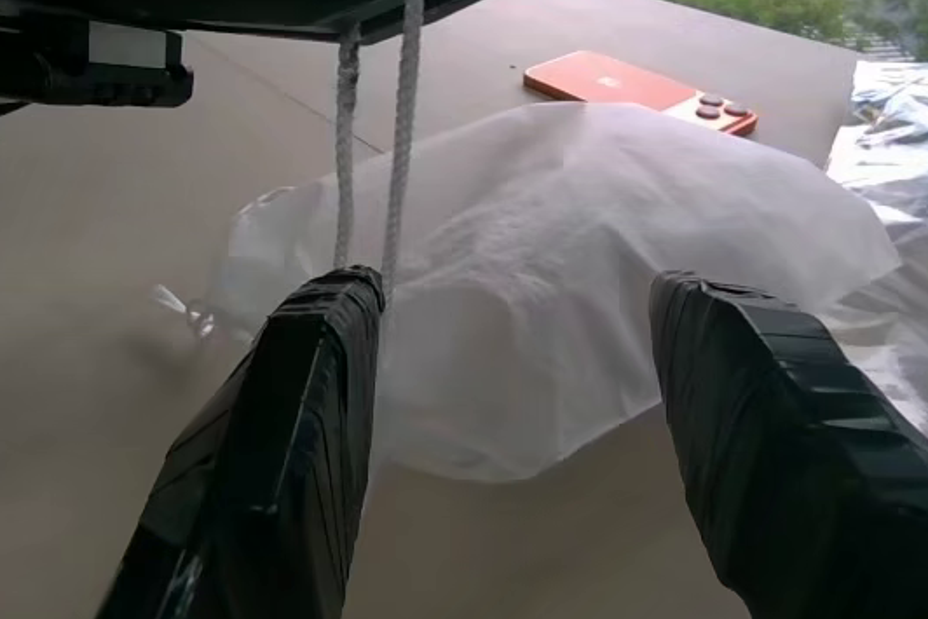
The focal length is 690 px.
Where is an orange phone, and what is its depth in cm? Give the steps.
Location: (585, 75)
Opposite edges: (533, 67), (750, 110)
Size in pixels = √((750 − 533)² + (110 − 67)²) = 221 px
Actual size ≈ 15.3 cm
Depth = focal length × actual size / size in pixels = 690 × 15.3 / 221 = 47.8 cm
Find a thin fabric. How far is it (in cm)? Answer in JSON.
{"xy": [927, 150], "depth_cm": 32.0}
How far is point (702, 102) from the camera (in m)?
0.429
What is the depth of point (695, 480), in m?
0.082
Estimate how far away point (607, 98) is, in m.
0.448
